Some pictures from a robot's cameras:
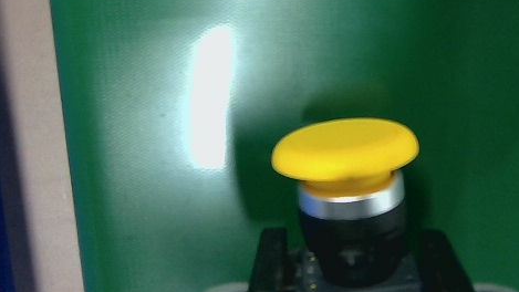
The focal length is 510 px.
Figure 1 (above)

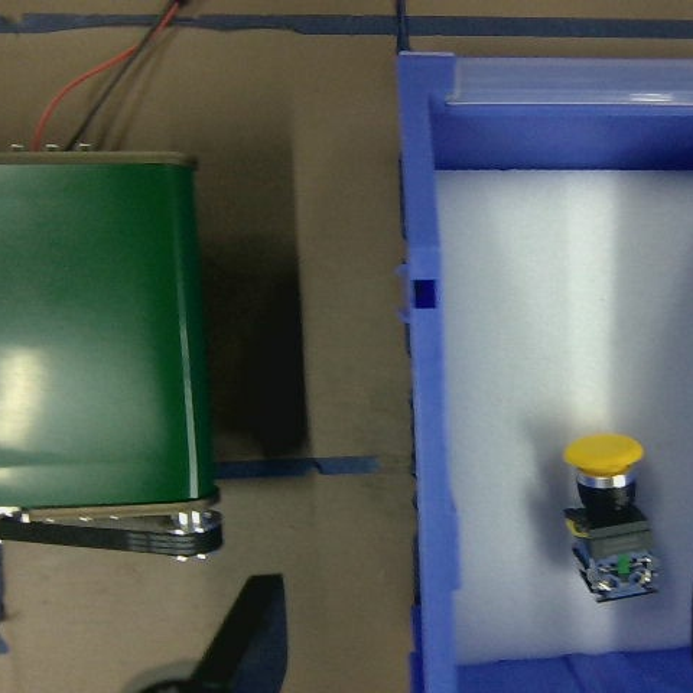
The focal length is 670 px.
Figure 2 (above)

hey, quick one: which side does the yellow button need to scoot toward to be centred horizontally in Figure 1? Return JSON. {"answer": "left"}
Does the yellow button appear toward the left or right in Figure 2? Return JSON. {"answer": "right"}
